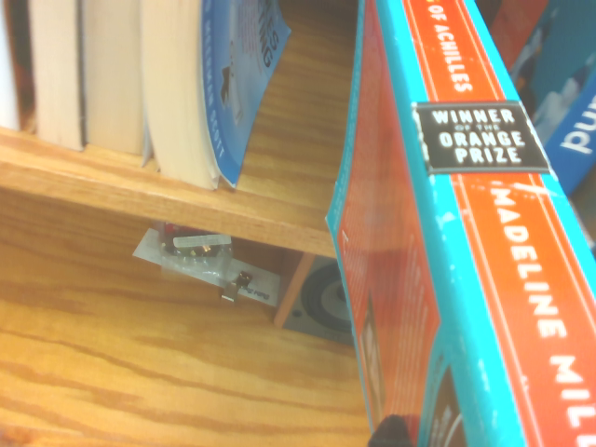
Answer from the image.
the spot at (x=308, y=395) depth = 60.1 cm
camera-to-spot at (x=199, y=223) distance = 29.9 cm
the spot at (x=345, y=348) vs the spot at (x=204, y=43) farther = The spot at (x=345, y=348)
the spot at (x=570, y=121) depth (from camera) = 31.7 cm
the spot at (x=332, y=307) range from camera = 62.9 cm
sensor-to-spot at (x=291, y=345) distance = 63.6 cm
